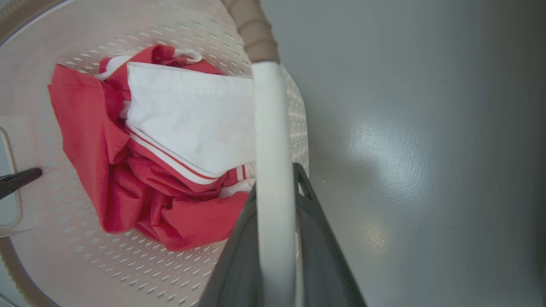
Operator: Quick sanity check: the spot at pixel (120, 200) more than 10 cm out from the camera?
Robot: Yep.
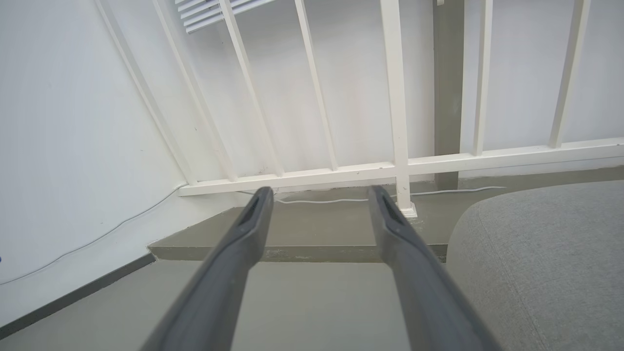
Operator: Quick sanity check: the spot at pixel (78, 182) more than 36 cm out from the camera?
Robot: Yep.
